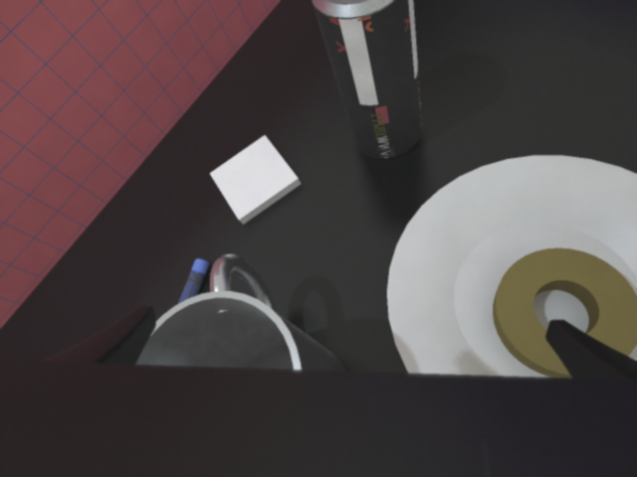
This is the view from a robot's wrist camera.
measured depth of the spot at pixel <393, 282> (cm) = 26.7
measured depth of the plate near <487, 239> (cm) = 28.1
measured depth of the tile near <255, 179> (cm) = 34.5
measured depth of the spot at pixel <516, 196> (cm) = 28.0
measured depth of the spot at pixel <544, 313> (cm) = 25.5
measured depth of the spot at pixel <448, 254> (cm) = 27.9
